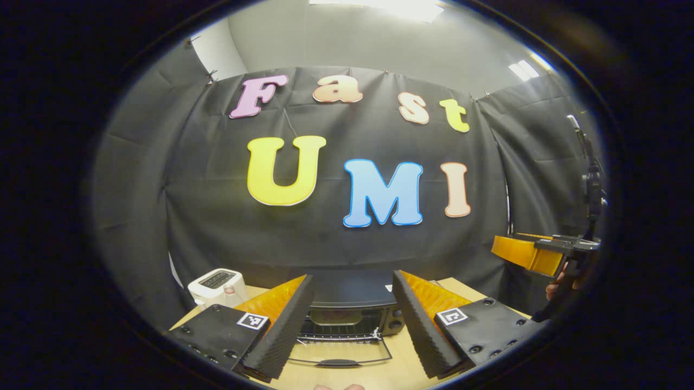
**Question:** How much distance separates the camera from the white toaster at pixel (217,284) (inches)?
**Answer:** Approximately 15.5 inches.

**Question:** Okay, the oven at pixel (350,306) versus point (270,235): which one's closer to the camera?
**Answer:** The oven at pixel (350,306) is the nearer one.

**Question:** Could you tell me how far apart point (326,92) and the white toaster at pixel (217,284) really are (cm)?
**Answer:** Looks like 111.4 centimeters.

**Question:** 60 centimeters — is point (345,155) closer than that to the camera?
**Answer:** no

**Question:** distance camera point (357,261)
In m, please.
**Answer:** I'd say 0.706 meters.

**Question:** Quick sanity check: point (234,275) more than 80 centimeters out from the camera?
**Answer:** no

